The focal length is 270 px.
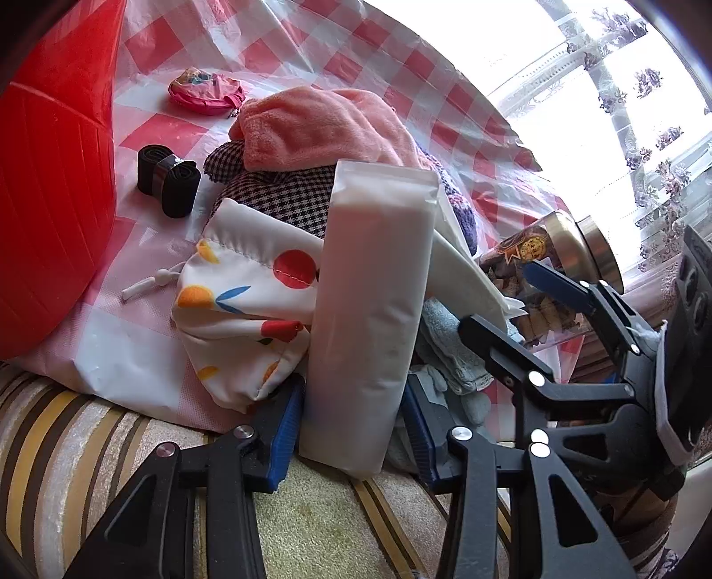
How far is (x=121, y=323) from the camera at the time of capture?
0.305ft

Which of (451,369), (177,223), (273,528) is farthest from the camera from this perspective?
(451,369)

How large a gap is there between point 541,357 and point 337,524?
43.8 cm

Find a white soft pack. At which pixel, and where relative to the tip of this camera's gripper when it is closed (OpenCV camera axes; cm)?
[374,303], offset (0.8, -3.6, -4.1)

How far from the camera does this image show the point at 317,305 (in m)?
0.10

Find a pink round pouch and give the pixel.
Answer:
(207, 91)

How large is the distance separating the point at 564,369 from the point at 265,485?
1.836 ft

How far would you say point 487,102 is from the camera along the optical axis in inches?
16.37

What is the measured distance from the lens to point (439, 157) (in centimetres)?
41.7

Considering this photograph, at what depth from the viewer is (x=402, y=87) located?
369 mm

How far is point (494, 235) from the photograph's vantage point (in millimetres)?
426

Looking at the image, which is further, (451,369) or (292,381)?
(451,369)

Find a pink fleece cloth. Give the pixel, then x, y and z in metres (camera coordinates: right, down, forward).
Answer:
(311,129), at (-0.019, -0.084, 0.110)

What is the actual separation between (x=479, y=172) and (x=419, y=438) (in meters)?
0.54

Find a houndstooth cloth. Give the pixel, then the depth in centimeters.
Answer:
(285,196), 12.1 centimeters

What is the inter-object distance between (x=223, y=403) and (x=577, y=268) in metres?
0.28

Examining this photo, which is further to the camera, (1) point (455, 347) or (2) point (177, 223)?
(1) point (455, 347)

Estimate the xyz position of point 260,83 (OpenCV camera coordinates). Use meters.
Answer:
(-0.106, -0.264, 0.229)

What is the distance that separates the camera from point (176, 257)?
12.0 cm

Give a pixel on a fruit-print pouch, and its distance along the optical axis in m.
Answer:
[240,303], 0.094 m

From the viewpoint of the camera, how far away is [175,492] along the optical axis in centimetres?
4.9

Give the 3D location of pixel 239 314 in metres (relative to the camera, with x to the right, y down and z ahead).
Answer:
(-0.041, 0.003, 0.094)

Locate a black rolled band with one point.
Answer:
(167, 178)
